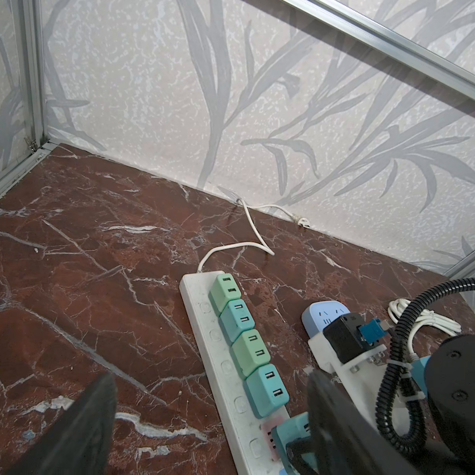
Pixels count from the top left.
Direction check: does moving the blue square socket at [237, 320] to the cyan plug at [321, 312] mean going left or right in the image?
right
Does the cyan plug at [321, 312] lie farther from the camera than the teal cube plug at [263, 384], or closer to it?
farther
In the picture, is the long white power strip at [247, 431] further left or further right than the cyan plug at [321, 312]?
left
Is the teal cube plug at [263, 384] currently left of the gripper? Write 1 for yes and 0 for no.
0
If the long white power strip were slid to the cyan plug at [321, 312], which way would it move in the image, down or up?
up
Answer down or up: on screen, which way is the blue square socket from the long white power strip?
up
